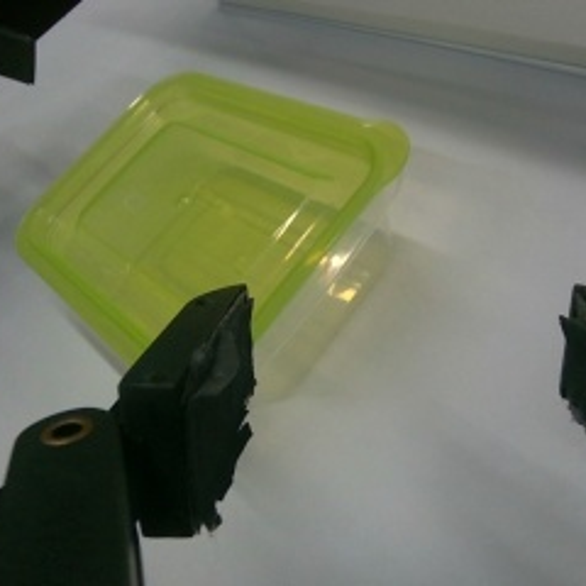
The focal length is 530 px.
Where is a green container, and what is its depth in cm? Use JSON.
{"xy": [218, 196], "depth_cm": 20.6}
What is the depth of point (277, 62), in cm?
31.6
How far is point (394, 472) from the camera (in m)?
0.171
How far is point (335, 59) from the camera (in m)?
0.297
